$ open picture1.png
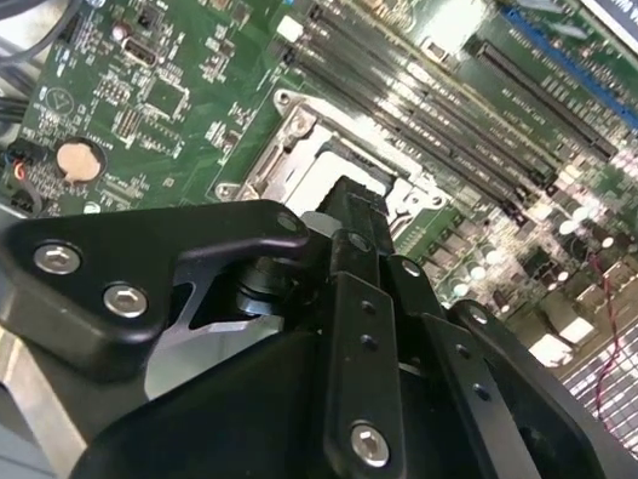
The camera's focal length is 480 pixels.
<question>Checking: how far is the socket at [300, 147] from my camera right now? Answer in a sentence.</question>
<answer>The socket at [300, 147] appears at a camera distance of 22.9 cm.</answer>
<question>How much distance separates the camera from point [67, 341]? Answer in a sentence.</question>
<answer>Point [67, 341] lies at roughly 6.8 cm from the camera.</answer>
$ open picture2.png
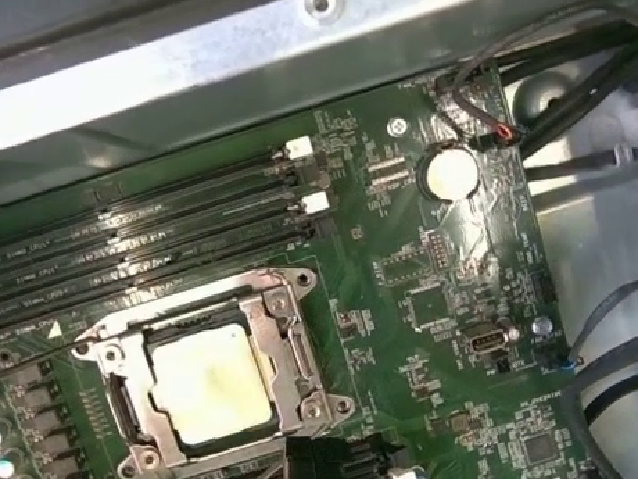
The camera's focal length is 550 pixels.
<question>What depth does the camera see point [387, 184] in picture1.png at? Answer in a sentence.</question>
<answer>Along the camera's viewing axis, point [387, 184] in picture1.png is 24.3 cm out.</answer>
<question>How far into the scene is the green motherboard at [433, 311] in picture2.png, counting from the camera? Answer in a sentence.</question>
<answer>The photo places the green motherboard at [433, 311] in picture2.png at a depth of 23.0 cm.</answer>
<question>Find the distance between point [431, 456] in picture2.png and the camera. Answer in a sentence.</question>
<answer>The estimated depth of point [431, 456] in picture2.png from the camera is 23.7 cm.</answer>
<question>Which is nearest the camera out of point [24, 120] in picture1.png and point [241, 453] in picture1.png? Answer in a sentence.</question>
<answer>Of point [24, 120] in picture1.png and point [241, 453] in picture1.png, the camera is closer to point [241, 453] in picture1.png.</answer>
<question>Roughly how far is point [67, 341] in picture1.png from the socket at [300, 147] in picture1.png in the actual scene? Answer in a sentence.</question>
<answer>The actual distance between point [67, 341] in picture1.png and the socket at [300, 147] in picture1.png is close to 17.3 cm.</answer>
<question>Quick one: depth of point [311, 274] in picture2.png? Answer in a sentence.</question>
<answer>Point [311, 274] in picture2.png appears at a camera distance of 22.2 cm.</answer>
